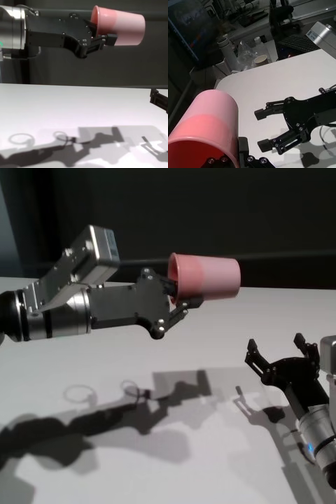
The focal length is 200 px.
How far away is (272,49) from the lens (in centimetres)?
130.7

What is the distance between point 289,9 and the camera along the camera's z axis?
2819mm

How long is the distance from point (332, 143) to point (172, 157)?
1.076 ft

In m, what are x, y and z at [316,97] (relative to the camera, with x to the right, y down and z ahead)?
(0.104, 0.022, 0.335)

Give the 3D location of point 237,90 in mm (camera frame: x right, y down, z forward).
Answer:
(-53, 25, 710)

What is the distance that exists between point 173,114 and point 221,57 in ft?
1.543

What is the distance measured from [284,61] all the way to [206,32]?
0.727 metres

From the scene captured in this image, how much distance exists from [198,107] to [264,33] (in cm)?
137.6

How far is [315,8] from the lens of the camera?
124.32 inches

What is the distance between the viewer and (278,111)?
368mm

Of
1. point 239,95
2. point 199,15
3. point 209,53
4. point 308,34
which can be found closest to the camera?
point 308,34

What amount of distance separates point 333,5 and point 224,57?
2496 millimetres

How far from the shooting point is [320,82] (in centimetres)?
56.6

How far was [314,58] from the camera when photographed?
67.8 centimetres

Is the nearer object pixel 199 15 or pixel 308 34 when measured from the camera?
pixel 308 34

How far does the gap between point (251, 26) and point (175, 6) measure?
26.50 inches

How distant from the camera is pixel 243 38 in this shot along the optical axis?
4.986 ft

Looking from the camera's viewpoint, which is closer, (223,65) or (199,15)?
(223,65)

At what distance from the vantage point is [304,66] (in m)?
0.665

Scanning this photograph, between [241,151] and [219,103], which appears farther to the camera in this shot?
[219,103]

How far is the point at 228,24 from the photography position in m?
1.734

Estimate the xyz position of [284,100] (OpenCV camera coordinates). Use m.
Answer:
(0.058, 0.030, 0.361)

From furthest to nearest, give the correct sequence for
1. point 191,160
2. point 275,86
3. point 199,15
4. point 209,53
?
point 209,53 > point 199,15 > point 275,86 > point 191,160
